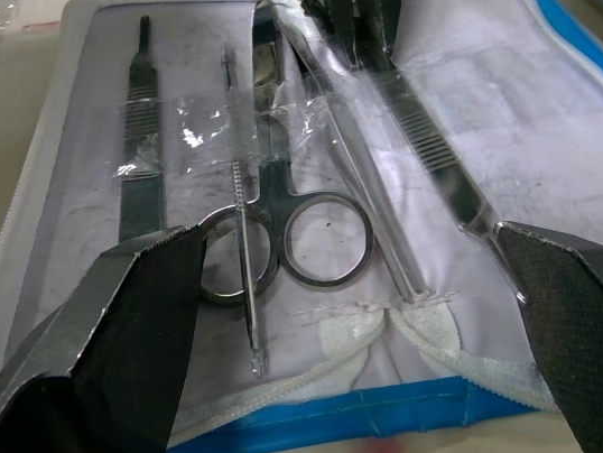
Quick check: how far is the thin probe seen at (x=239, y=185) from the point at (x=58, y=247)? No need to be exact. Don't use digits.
Five centimetres.
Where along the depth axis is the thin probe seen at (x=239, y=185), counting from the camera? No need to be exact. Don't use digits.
Eleven centimetres.
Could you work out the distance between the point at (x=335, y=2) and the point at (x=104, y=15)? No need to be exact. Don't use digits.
Nine centimetres.
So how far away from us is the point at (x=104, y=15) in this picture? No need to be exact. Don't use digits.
Seventeen centimetres.
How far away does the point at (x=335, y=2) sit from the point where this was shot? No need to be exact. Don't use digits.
Fifteen centimetres.
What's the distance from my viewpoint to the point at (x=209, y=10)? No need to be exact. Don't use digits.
Seventeen centimetres.
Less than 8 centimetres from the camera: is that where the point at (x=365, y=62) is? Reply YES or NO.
NO.
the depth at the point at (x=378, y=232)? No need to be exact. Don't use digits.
Eleven centimetres.
